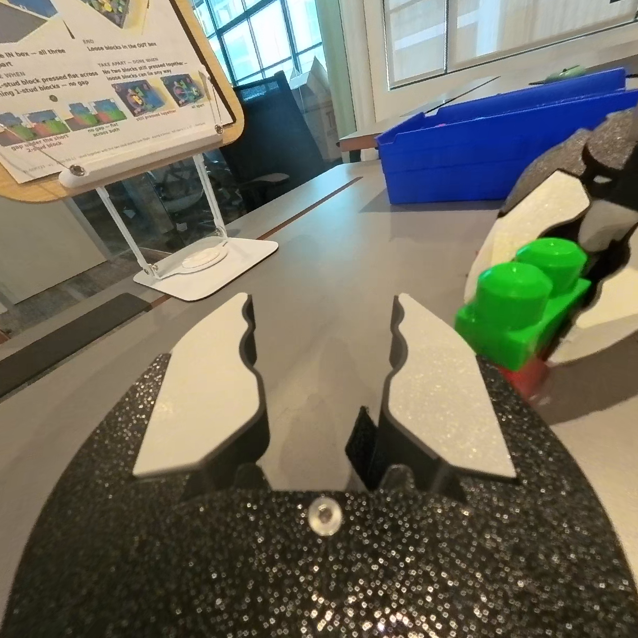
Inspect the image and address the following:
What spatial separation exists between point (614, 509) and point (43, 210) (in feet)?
13.167

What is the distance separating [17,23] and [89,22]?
6.9 centimetres

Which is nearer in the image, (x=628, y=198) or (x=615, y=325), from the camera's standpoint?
(x=615, y=325)

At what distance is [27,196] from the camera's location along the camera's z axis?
0.297m

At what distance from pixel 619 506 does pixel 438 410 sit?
12.5cm

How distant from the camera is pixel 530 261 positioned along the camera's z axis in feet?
0.444

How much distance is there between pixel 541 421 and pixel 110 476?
9.7 cm

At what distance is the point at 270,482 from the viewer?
0.553ft

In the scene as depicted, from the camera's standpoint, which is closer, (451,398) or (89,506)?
(89,506)

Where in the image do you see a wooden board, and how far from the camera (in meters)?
[238,118], 0.449 meters

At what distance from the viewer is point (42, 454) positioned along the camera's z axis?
22.8 centimetres

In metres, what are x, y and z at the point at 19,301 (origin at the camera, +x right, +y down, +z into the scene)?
(-2.879, -0.178, 2.813)

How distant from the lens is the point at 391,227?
0.410 metres

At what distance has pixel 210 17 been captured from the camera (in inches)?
177.70

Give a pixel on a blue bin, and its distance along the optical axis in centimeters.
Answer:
[499, 157], 35.7 centimeters

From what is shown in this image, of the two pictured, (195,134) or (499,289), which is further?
(195,134)

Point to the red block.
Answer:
[527, 376]

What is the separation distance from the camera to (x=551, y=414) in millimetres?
160

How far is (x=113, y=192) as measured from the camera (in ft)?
10.708

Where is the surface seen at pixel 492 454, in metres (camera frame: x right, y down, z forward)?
(0.038, 0.030, 0.063)
